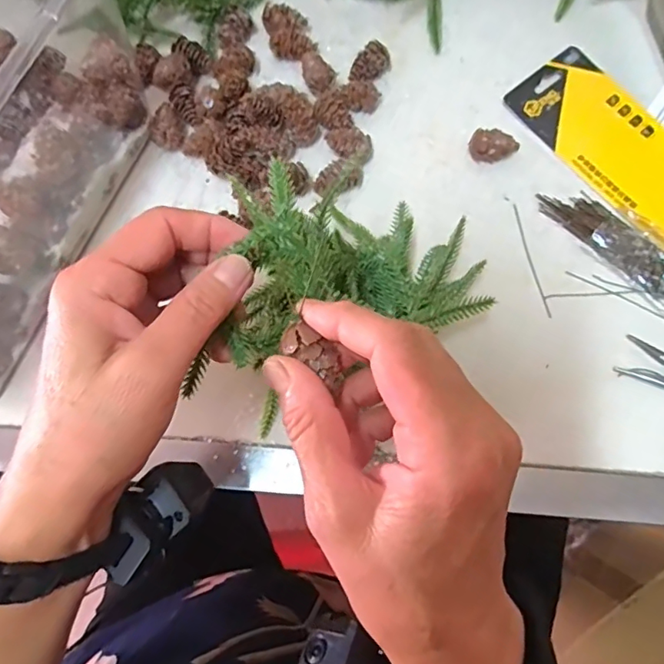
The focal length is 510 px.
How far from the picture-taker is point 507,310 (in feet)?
1.165

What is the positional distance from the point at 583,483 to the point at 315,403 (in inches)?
8.93

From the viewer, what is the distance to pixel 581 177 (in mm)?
378

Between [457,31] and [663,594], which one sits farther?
[663,594]

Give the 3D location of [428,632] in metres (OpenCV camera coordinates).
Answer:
(0.031, 0.096, 0.164)

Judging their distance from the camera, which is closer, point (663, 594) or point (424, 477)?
point (424, 477)

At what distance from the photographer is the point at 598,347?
0.344 meters

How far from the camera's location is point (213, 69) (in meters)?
0.407

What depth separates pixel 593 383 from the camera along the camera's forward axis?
339 mm

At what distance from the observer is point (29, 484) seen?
0.609 ft

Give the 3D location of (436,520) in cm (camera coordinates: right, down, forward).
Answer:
(3.2, 5.8, 15.6)

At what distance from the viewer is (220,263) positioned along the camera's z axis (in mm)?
208

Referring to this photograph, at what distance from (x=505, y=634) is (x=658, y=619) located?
2.186ft

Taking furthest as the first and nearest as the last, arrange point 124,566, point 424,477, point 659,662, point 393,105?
point 659,662 > point 393,105 > point 124,566 > point 424,477

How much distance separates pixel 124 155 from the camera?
0.380 meters

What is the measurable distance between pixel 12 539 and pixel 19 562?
13mm

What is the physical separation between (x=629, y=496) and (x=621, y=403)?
2.28 inches

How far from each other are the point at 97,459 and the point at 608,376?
310mm

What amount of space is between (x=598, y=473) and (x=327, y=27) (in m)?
0.397

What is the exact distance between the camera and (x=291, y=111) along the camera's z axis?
0.377m

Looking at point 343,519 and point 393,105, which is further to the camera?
point 393,105

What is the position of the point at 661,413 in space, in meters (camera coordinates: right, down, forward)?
(0.212, 0.052, 0.330)

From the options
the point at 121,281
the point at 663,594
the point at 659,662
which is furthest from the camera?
the point at 663,594
